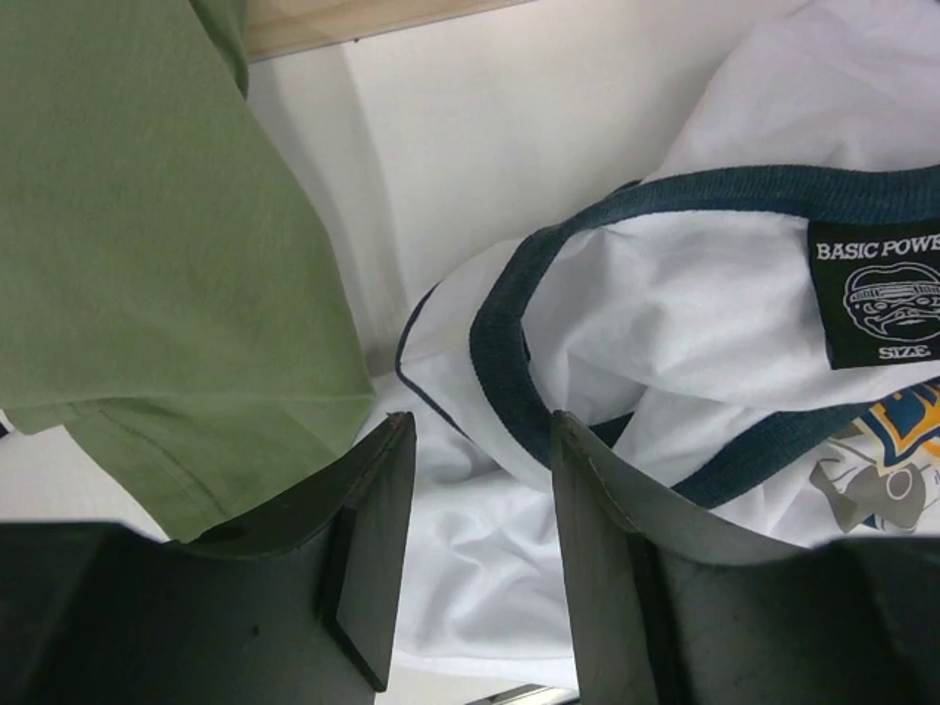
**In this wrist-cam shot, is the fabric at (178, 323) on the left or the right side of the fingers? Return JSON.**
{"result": "left"}

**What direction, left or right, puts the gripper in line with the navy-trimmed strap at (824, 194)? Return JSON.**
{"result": "right"}

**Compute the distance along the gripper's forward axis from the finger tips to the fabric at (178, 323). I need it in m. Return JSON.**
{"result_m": 0.040}

